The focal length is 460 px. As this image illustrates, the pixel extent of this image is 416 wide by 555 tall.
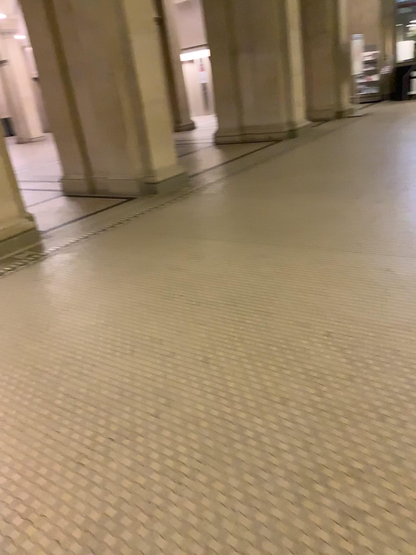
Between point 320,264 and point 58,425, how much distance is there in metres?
2.08

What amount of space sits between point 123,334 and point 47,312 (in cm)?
77

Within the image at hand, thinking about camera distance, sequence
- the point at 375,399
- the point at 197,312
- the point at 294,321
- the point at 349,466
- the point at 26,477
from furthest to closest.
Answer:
1. the point at 197,312
2. the point at 294,321
3. the point at 375,399
4. the point at 26,477
5. the point at 349,466

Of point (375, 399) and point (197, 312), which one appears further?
point (197, 312)

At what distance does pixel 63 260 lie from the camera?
4.23 m

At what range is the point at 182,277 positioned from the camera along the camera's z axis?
346cm

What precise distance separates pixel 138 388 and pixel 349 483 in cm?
107

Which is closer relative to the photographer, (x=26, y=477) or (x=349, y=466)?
(x=349, y=466)

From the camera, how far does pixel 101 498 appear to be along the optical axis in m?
1.66

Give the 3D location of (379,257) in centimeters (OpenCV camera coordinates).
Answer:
(123, -10, 329)

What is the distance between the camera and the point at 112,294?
3344 millimetres

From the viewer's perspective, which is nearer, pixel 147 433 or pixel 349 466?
pixel 349 466

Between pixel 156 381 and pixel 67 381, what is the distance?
1.60 feet

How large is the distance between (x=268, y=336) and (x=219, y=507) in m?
1.11

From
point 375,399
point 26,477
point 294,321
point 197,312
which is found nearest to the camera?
point 26,477

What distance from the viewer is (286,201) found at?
4953 mm

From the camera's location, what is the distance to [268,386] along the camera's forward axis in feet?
6.98

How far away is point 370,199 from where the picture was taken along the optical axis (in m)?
4.66

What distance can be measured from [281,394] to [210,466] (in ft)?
1.62

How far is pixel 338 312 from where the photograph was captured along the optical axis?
8.71 feet

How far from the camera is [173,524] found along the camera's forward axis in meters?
1.52

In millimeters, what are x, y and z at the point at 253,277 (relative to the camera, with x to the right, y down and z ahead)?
(332, 43, 3281)

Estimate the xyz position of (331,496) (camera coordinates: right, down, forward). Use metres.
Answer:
(0.42, 0.75, 1.54)
